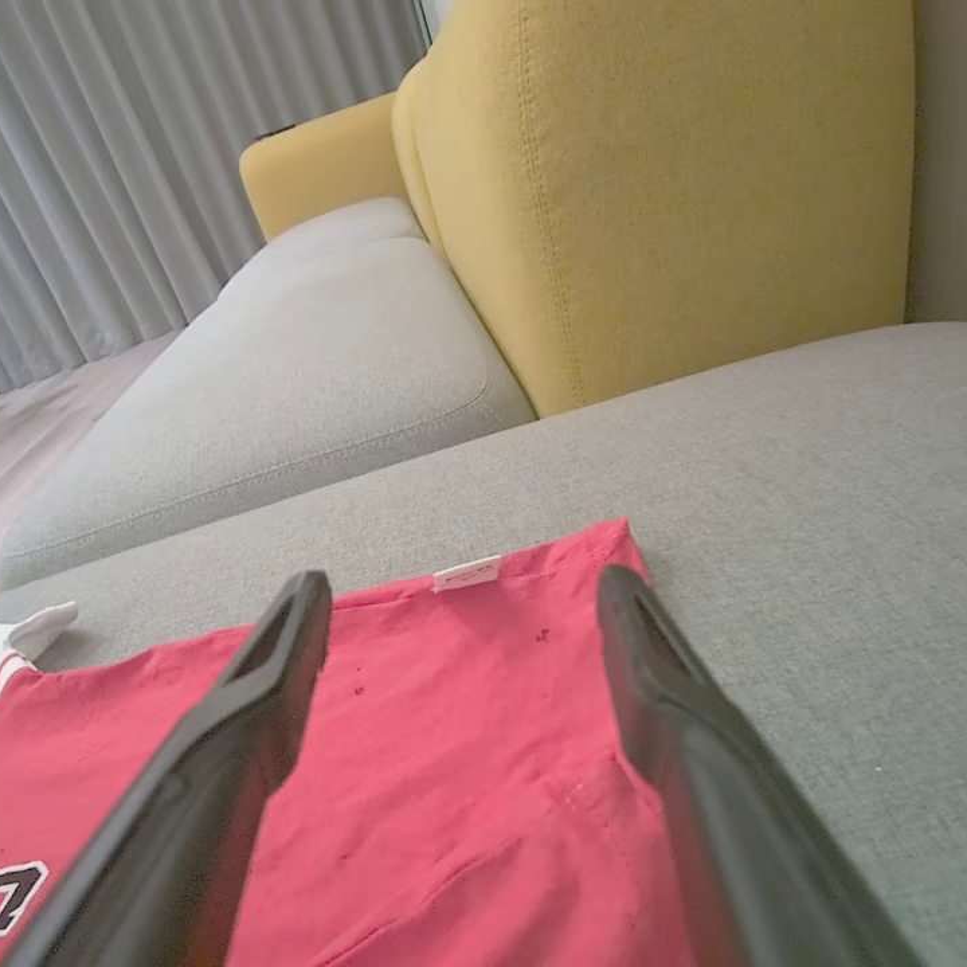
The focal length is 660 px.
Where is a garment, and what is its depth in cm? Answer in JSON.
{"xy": [462, 841], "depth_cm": 18.4}
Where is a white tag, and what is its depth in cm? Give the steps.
Position in the image: (474, 572)
Edges: (434, 583), (499, 566)
Span in the image = sqrt((499 - 434)^2 + (583 - 566)^2) = 67 px
Physical span ≈ 2.7 cm
Distance from the camera = focal length * physical span / span in the image = 660 * 2.7 / 67 = 26.6 cm
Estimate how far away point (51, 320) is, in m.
3.540
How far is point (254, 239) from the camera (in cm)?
345.6
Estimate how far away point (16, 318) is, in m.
3.514
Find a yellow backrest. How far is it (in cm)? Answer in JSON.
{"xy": [653, 149], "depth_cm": 45.1}
